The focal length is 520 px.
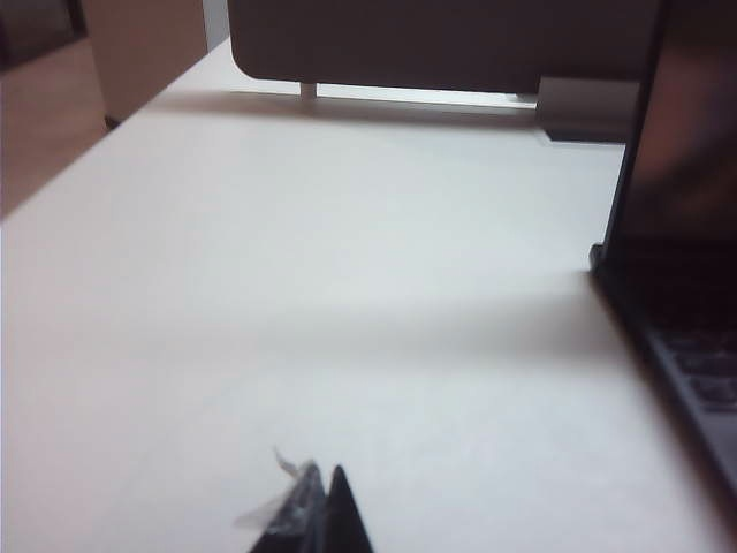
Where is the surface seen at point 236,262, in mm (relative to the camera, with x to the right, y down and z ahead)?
(-106, -12, 392)

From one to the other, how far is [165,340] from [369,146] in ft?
1.178

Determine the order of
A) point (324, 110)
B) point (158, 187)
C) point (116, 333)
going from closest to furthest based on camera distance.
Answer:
point (116, 333) → point (158, 187) → point (324, 110)

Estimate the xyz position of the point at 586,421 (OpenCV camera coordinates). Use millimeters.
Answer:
(111, 76, 280)

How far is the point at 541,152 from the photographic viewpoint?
0.606 m

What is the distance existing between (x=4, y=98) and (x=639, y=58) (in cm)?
318.0

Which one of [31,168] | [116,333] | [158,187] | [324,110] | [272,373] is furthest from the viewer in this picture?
[31,168]

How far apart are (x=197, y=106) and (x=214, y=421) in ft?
1.756

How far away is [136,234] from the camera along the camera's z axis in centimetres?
41.9

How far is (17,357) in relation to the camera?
302 mm

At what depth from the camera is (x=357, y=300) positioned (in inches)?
14.17

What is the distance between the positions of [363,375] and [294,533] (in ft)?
0.731

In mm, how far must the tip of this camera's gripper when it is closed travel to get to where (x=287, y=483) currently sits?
162

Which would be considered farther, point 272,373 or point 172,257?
point 172,257

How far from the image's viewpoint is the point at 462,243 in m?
0.429

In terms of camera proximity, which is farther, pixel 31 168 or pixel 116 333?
pixel 31 168

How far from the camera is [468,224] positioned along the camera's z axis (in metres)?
0.458

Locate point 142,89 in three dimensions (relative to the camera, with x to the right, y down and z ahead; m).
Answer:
(-0.998, -0.798, 2.224)

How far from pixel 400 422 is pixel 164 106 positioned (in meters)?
0.581

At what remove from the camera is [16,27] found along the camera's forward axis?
3236 mm

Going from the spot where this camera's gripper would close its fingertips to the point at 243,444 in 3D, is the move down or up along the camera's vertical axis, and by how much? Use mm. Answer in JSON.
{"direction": "down", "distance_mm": 44}

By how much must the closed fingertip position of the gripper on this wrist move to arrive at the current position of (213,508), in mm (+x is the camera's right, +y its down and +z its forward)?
(-63, 64, 136)

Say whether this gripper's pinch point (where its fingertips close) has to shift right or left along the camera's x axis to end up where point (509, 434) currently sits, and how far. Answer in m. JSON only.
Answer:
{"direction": "right", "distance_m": 0.077}

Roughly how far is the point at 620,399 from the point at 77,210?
0.438 m

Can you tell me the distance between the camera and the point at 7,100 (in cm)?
272.8

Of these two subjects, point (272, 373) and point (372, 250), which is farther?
point (372, 250)

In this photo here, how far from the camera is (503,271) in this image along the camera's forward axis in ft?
1.301
